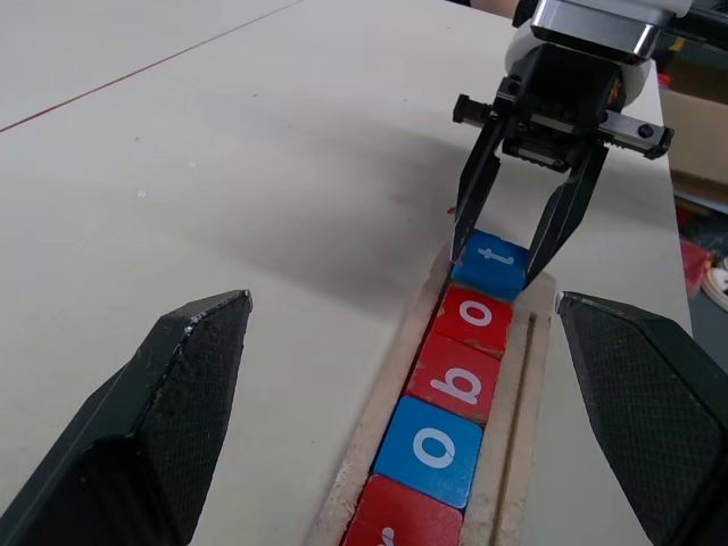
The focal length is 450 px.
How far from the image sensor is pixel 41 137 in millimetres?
250

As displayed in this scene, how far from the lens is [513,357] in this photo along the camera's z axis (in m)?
0.191

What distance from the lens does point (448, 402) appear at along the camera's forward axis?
167 mm

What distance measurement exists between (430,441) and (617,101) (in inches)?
6.51

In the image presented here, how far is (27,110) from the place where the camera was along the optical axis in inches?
10.27

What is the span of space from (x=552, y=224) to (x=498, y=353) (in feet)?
0.204

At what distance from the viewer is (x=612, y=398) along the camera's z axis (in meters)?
0.080

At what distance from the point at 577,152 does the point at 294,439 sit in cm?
17.4

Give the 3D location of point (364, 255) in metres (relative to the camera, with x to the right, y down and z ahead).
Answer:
(0.000, -0.010, 0.226)

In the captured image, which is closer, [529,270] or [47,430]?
[47,430]

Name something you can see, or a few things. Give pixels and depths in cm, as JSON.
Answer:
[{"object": "red tile", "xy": [400, 521], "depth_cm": 13.4}]

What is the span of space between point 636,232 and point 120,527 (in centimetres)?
29.9

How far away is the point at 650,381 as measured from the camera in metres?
0.071

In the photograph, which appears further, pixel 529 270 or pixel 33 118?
pixel 33 118

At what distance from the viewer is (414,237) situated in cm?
24.0

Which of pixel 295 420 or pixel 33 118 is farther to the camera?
pixel 33 118

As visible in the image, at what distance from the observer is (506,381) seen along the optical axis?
0.182 meters

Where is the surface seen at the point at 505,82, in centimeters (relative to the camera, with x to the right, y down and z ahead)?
(6.2, -8.5, 19.5)
